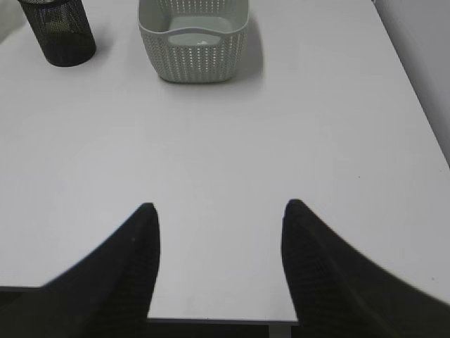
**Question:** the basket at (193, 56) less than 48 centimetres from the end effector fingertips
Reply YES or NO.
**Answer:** YES.

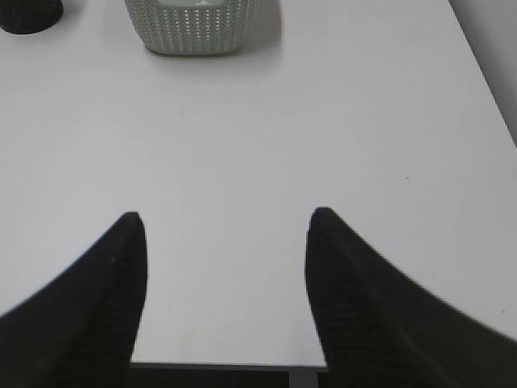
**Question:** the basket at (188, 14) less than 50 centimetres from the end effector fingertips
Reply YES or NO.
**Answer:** YES.

